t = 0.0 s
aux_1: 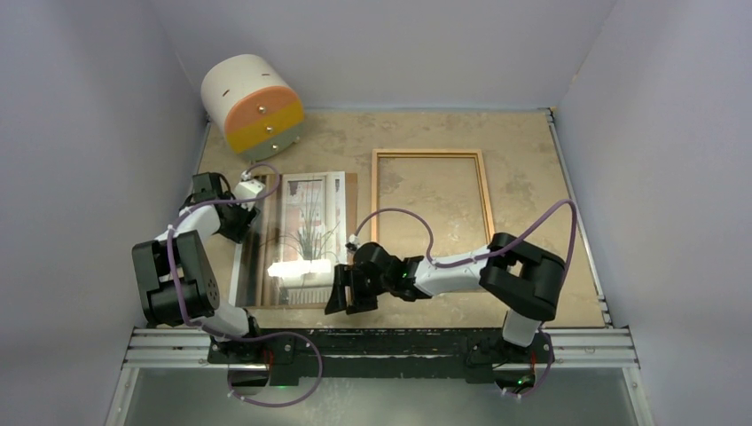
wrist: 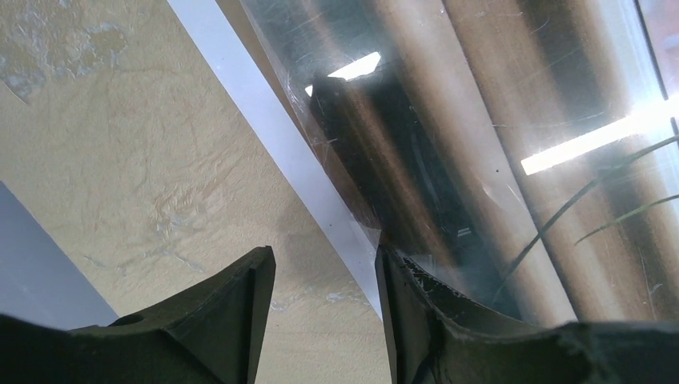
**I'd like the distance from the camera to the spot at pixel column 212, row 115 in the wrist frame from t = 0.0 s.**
It's roughly 0.147 metres from the lens.

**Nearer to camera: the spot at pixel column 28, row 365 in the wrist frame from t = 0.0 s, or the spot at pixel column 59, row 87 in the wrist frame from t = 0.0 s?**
The spot at pixel column 28, row 365 in the wrist frame from t = 0.0 s, it seems.

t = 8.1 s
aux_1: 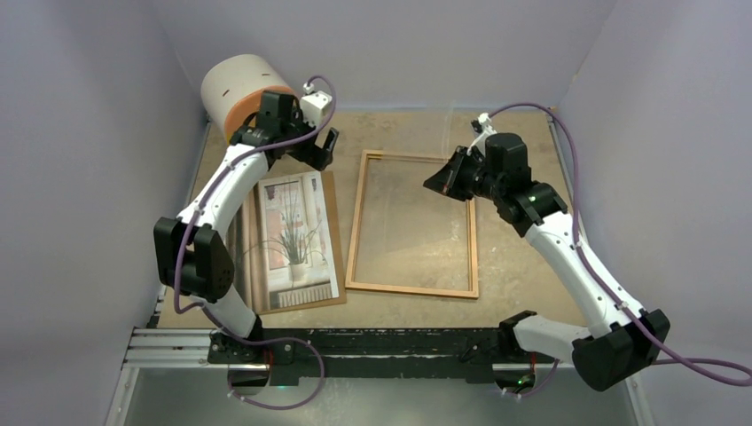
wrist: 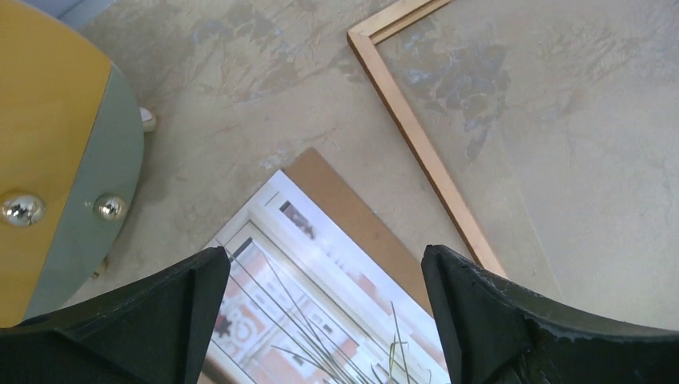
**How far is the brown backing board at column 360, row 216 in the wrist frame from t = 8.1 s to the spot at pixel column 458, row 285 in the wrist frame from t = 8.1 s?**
About 0.218 metres, straight-line.

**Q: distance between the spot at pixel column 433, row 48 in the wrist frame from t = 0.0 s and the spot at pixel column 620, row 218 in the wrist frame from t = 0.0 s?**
Somewhere around 0.096 metres.

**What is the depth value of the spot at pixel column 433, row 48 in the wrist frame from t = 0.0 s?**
Roughly 0.119 metres from the viewpoint.

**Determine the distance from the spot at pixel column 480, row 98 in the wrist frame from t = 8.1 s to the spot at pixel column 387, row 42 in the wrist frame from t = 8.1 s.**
I'd say 0.105 metres.

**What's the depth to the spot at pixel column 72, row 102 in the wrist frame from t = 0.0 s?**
The depth is 0.158 metres.

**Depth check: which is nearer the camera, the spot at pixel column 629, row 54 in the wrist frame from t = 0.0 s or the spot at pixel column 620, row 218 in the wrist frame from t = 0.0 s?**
The spot at pixel column 629, row 54 in the wrist frame from t = 0.0 s.

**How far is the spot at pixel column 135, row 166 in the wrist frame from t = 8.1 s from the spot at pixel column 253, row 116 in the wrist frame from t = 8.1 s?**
I'd say 0.116 metres.

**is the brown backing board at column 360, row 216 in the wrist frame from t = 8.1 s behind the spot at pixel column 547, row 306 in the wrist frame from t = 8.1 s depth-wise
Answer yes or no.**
yes

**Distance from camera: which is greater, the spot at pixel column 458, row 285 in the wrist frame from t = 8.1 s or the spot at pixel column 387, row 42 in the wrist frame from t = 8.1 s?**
the spot at pixel column 387, row 42 in the wrist frame from t = 8.1 s

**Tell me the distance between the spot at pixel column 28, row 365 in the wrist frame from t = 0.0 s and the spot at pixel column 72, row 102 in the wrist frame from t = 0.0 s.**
0.164 metres

